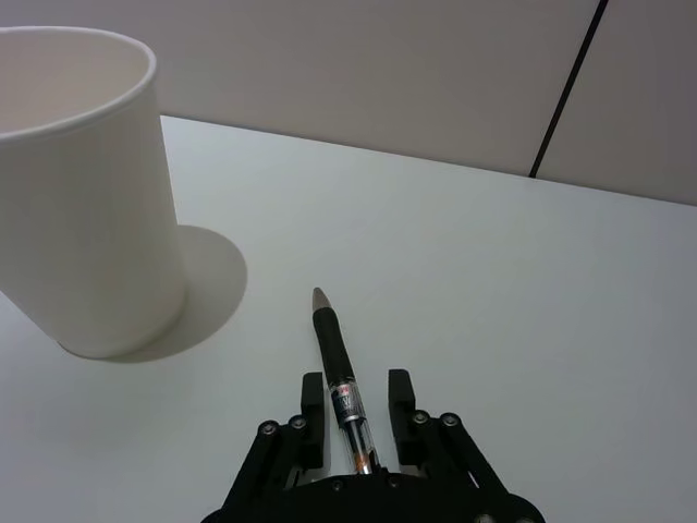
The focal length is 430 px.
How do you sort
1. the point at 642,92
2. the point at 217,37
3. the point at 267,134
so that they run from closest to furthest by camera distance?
the point at 642,92, the point at 217,37, the point at 267,134

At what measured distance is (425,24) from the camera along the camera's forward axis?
10.06 inches

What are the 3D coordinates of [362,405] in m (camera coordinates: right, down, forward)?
(0.007, 0.060, 0.177)

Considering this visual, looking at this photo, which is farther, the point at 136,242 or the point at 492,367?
the point at 492,367

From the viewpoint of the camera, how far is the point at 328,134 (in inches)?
12.92

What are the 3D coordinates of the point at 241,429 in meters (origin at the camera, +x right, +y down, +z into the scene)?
(-0.044, 0.071, 0.180)

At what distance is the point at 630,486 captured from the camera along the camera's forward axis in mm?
167

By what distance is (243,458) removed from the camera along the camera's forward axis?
0.172 m

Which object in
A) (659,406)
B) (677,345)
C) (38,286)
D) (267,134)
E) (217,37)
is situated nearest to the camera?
(38,286)

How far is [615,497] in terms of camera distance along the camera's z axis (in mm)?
164

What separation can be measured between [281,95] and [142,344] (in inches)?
8.06

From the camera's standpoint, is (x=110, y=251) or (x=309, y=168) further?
(x=309, y=168)

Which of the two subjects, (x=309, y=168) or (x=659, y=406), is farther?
(x=309, y=168)

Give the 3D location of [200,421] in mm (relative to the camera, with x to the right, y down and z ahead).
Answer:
(-62, 68, 182)

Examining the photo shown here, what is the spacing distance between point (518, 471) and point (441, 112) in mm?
223

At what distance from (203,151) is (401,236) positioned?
0.163 m

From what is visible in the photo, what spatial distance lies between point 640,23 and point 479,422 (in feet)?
0.737

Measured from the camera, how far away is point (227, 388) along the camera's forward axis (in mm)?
192

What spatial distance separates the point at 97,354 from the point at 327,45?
22.8 cm

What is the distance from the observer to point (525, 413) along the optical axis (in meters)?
0.187

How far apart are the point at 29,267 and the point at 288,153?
0.203 m

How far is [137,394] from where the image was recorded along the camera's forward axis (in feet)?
0.620

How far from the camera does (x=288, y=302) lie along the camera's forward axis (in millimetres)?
226
